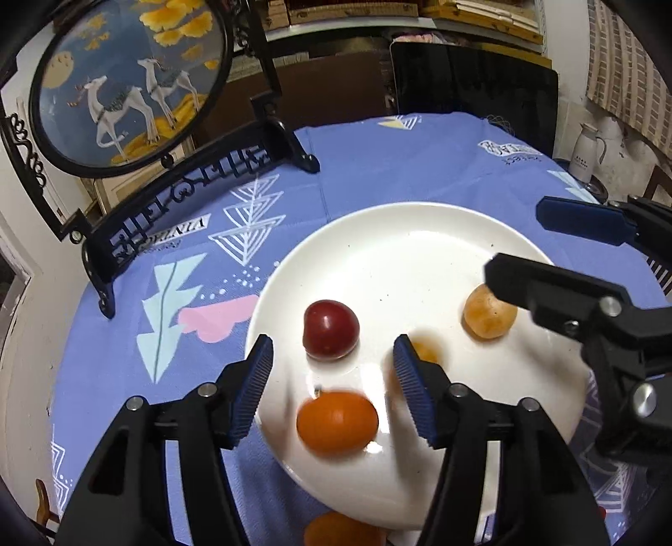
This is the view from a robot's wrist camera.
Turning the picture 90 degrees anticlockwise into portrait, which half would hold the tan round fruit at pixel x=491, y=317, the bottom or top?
top
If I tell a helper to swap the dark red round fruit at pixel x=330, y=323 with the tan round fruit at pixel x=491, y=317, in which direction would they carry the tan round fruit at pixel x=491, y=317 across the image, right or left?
left
